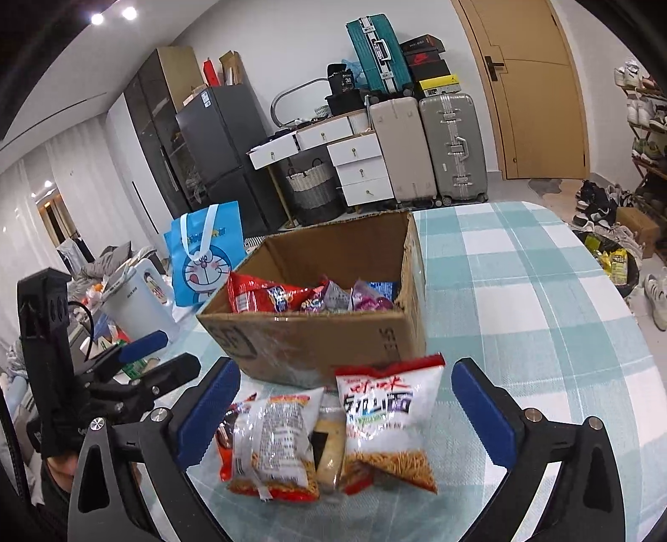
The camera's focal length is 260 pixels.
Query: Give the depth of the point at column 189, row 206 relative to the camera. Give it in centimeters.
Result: 264.3
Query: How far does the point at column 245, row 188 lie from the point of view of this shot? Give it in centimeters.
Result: 213.0
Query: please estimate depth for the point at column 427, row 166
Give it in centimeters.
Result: 156.4
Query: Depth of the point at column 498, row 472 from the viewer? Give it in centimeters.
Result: 11.3
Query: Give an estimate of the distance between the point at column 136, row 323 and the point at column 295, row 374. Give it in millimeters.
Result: 583
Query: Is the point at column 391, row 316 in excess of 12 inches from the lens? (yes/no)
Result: no
